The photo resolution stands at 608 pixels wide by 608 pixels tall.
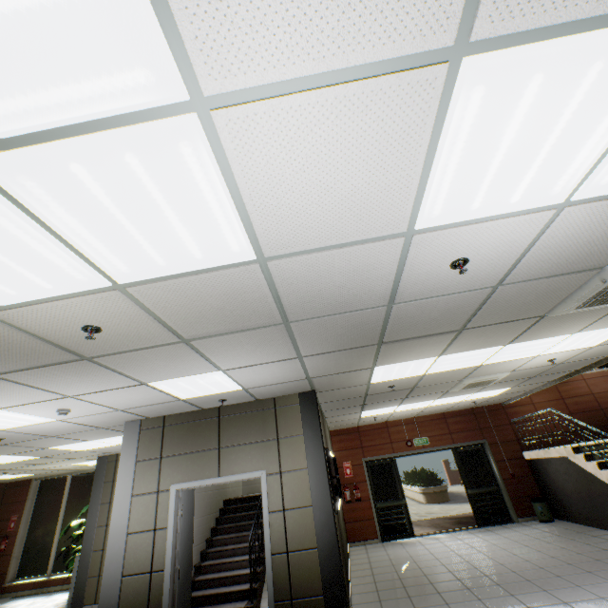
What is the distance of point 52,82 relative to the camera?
3.44ft

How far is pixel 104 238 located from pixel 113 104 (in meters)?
0.79

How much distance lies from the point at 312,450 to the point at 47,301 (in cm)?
411

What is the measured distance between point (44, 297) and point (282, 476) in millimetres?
4116

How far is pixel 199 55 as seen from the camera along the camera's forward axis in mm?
1041

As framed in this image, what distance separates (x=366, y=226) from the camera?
1894mm

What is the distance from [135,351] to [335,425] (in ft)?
26.2

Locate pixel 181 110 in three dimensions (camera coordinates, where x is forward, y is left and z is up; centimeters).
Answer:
(120, 48, 76)

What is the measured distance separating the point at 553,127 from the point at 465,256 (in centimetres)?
100

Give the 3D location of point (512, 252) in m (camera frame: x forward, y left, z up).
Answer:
(2.37, -1.63, 0.40)

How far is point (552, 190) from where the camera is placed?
184 cm

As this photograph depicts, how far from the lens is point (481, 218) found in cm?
199

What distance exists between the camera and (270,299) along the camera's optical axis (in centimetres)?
250

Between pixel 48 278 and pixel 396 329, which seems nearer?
pixel 48 278

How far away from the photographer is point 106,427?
5648mm

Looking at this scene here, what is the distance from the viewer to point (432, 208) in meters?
1.83

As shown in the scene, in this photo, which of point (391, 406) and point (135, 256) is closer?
point (135, 256)

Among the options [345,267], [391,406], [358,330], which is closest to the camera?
[345,267]

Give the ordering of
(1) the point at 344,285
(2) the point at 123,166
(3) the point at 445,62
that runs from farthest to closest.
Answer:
(1) the point at 344,285, (2) the point at 123,166, (3) the point at 445,62

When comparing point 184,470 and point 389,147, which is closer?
point 389,147

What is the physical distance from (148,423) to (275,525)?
9.10ft

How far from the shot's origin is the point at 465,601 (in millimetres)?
4703

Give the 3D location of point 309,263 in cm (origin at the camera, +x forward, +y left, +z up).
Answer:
(214, -4, 28)
